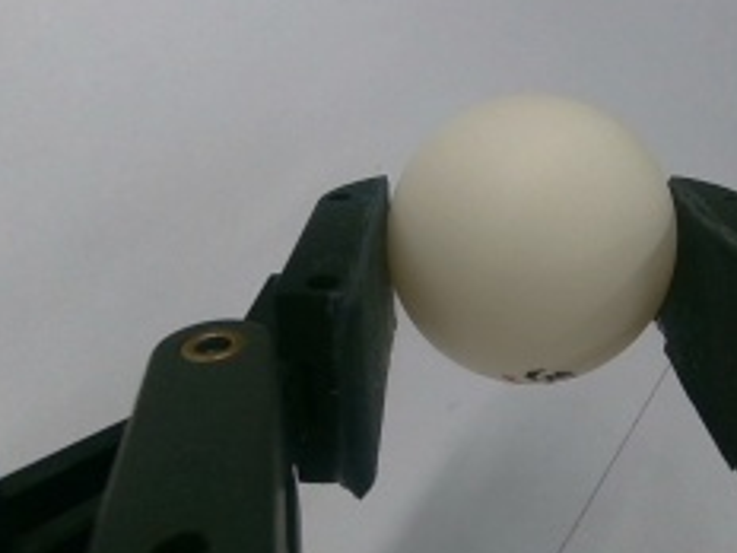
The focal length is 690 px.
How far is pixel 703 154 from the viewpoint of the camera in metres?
0.23

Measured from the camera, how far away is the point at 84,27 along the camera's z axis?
0.25 metres

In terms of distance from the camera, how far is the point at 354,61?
0.805 ft

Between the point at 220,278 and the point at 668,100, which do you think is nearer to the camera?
the point at 220,278

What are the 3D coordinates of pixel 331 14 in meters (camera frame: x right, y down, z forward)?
(-0.012, -0.096, 0.260)

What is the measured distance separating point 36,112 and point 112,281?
0.226ft

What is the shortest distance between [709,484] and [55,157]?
202mm

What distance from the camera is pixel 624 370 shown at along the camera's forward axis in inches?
7.08

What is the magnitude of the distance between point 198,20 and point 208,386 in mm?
212

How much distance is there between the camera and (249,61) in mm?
243

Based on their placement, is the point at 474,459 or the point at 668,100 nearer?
the point at 474,459

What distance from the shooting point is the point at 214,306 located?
189mm

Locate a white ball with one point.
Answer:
(532, 236)

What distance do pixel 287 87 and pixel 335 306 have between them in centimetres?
17.3

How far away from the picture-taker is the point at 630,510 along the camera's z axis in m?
0.16

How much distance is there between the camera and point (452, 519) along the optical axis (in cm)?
15.7

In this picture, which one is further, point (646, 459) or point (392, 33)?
point (392, 33)

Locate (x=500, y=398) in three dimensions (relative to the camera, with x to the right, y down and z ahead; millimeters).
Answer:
(34, 32, 174)
